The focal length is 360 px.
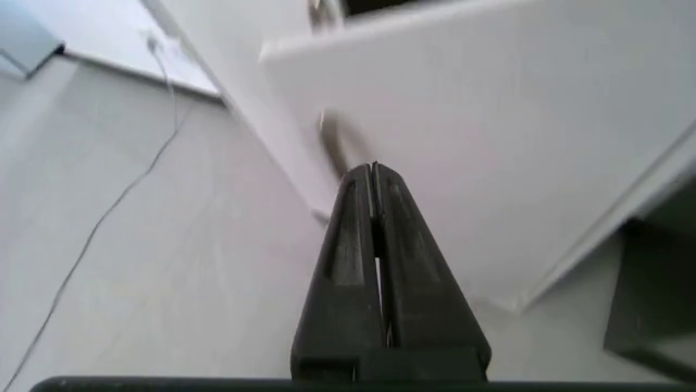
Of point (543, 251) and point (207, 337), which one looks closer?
point (543, 251)

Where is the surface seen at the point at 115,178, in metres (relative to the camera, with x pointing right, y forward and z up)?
(-0.955, 1.483, 0.062)

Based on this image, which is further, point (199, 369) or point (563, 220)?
point (199, 369)

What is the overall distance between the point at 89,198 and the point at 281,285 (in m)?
1.00

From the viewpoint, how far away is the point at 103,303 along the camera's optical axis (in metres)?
1.24

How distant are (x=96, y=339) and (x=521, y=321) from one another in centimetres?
132.1

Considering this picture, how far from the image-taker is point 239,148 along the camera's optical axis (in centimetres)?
134.7

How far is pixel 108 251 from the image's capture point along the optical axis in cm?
133.1

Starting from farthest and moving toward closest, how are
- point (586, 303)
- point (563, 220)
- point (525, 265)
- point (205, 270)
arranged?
point (205, 270)
point (586, 303)
point (525, 265)
point (563, 220)

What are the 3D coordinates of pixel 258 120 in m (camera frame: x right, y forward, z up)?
(-0.128, 0.539, 0.111)

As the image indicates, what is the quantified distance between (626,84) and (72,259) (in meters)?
1.71

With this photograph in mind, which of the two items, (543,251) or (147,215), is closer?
(543,251)

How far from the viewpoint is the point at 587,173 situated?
0.32 meters

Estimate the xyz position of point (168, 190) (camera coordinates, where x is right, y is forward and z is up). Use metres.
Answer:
(-0.676, 1.370, 0.015)

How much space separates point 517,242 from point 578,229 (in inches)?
3.44

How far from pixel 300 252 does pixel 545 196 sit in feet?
2.71

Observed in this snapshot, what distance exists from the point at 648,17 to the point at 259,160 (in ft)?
3.92

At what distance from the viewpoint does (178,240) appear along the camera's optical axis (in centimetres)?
125.9

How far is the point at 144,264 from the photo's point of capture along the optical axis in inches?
49.73

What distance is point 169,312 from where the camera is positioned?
3.789 ft

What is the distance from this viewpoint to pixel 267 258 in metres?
1.13

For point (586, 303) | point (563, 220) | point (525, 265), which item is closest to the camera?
point (563, 220)

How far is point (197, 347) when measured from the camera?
1077 millimetres
